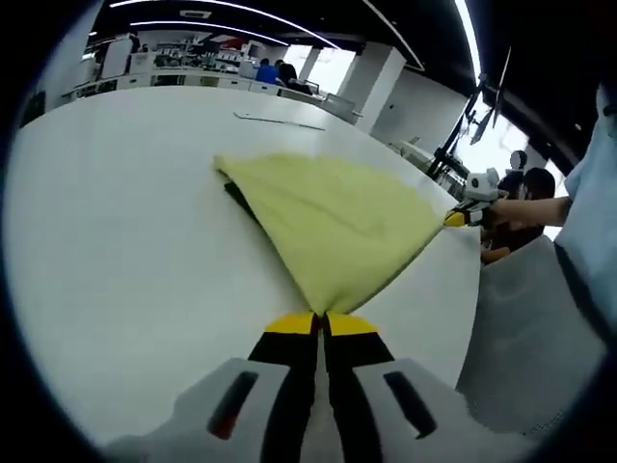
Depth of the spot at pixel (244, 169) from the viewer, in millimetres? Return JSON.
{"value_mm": 226}
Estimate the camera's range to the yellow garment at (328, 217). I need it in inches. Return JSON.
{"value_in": 8.4}
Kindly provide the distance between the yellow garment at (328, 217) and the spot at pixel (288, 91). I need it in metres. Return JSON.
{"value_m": 2.806}
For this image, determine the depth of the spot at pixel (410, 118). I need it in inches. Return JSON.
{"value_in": 156.7}
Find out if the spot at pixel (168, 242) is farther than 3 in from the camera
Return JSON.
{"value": true}
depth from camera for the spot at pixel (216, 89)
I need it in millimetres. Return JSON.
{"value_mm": 673}
